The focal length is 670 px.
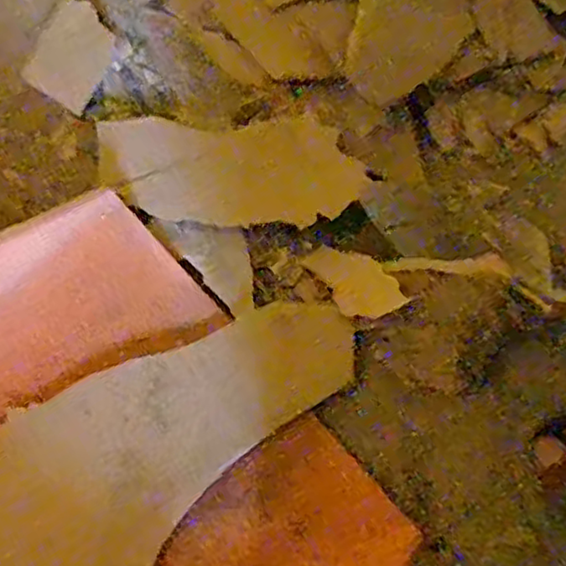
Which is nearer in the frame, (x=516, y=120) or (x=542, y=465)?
(x=542, y=465)

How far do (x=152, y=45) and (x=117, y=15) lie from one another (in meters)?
0.041

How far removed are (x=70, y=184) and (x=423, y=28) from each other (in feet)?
1.033

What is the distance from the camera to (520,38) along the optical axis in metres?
0.552

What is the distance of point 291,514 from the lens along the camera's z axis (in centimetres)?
51.3

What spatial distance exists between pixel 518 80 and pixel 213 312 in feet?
1.033

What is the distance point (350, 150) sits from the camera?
1.746 feet

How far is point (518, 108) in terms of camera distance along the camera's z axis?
0.557 metres

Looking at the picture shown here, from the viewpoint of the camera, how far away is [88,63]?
1.782 feet

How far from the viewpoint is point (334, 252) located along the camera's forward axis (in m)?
0.520

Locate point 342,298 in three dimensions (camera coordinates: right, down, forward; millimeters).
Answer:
(45, 11, 519)

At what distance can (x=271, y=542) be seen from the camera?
51.0 cm

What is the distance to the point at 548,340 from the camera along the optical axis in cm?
49.2

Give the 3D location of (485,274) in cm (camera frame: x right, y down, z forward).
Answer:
(14.6, -0.7, 49.7)

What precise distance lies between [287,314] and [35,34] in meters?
0.318

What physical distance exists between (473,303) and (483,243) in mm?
46

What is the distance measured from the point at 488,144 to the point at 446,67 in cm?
7.2

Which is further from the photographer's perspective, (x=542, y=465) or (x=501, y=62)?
(x=501, y=62)

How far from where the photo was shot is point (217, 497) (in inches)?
20.22

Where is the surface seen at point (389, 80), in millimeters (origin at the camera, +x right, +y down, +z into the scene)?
(85, -164, 538)
